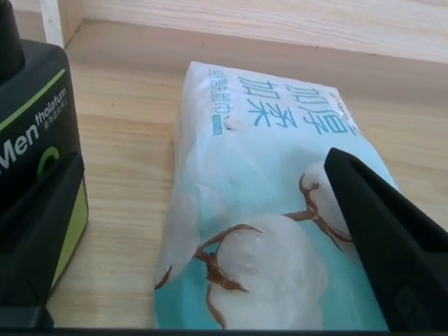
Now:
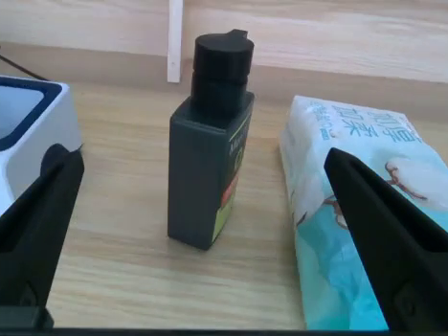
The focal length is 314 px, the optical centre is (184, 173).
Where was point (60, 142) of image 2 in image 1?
out of view
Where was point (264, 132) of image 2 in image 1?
[162, 114]
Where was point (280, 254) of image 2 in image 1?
[149, 318]
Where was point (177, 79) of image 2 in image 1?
[57, 43]
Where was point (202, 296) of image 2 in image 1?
out of view
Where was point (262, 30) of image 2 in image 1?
out of view
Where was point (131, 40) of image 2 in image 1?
out of view
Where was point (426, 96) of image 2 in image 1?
[361, 69]
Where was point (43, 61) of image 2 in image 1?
out of view
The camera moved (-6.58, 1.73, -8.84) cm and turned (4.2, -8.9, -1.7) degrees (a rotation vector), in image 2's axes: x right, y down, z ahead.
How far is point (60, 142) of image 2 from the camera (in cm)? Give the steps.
Match in image 1: out of view, so can't triangulate
Estimated depth ≈ 27.0 cm
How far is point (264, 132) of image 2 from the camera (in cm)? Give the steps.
Match in image 1: (162, 114)
Lens distortion: small
Corrected for the turn = (162, 114) rotated by (-4.2, 8.9, 1.7) degrees = (212, 138)
Shift in x = 212 − 264 = -52 px
Pixels from centre = 212 − 184 = 28 px
Depth = (focal length × move right − pixels from centre × move ahead) / shift = (314 × (-6.58) − 28 × (-8.84)) / (-52) = (-2066.12 − (-247.52)) / (-52) = -1818.6 / (-52) = 35.0 cm
